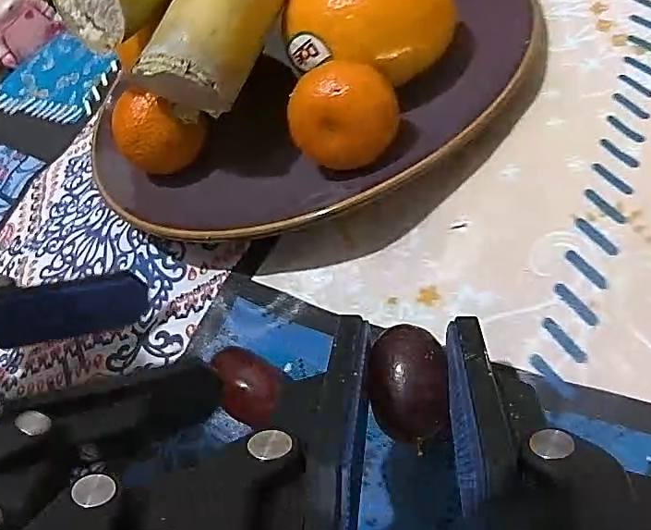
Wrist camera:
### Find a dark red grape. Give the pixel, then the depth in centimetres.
column 409, row 386, 11.6 centimeters

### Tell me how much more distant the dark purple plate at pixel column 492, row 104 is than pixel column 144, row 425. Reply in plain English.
Looks like 4.1 centimeters.

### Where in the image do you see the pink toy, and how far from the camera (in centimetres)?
column 3, row 20, 85.7 centimeters

